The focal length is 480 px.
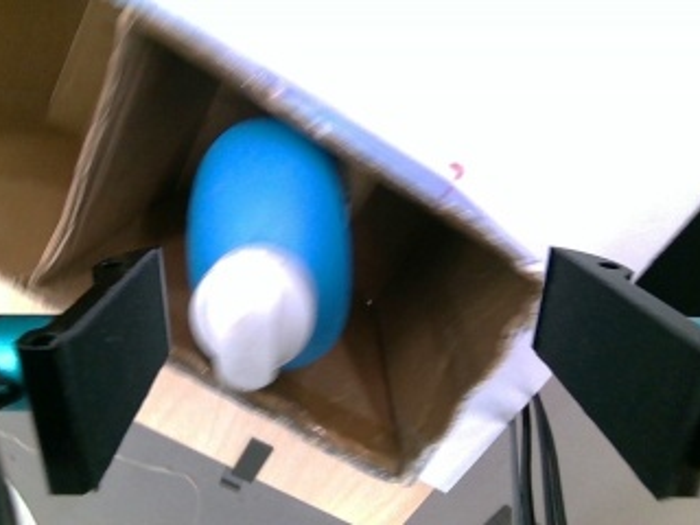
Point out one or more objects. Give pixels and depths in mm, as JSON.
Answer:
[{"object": "white cap", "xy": [246, 318], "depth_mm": 115}]

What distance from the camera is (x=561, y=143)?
30.1cm

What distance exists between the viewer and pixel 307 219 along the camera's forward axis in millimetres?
140

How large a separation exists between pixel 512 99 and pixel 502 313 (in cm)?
16.9

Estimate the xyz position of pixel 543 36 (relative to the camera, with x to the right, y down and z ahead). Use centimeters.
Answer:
(11.0, -13.0, 28.1)

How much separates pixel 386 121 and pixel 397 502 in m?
0.328

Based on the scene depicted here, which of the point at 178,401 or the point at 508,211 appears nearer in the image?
the point at 508,211

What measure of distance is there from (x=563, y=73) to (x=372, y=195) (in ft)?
0.432

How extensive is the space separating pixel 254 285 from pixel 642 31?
0.938 feet

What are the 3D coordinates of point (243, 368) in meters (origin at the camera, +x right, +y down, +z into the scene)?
(-0.027, 0.027, 0.120)

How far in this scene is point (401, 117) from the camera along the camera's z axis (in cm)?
29.4

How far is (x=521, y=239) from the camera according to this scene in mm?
321

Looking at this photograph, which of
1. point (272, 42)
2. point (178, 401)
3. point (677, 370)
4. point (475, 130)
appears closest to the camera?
point (677, 370)

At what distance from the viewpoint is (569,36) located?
282mm

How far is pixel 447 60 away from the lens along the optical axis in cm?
28.4

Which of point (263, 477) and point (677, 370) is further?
point (263, 477)

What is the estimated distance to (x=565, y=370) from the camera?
0.328ft

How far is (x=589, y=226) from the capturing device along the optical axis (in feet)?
1.049
